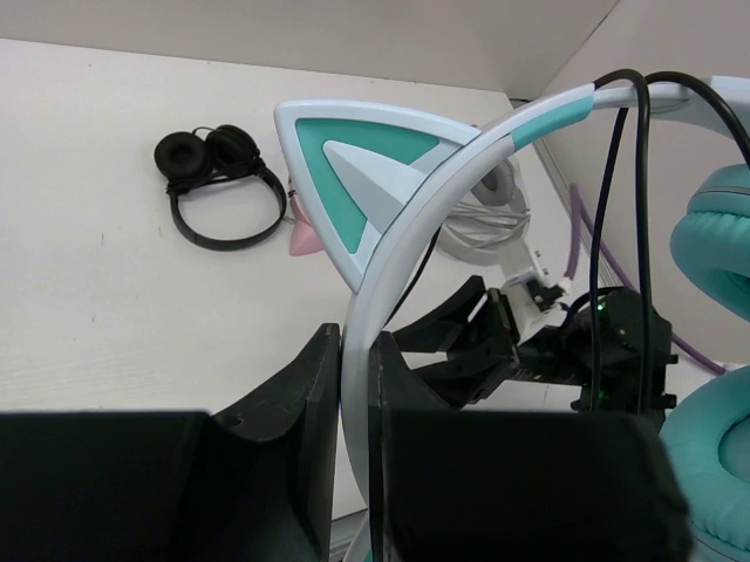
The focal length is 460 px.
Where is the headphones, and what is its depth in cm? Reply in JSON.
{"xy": [193, 163], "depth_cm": 58.1}
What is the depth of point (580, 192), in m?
0.956
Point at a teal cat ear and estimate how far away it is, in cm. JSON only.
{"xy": [360, 158], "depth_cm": 11.4}
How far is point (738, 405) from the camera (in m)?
0.165
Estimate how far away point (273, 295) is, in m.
0.593
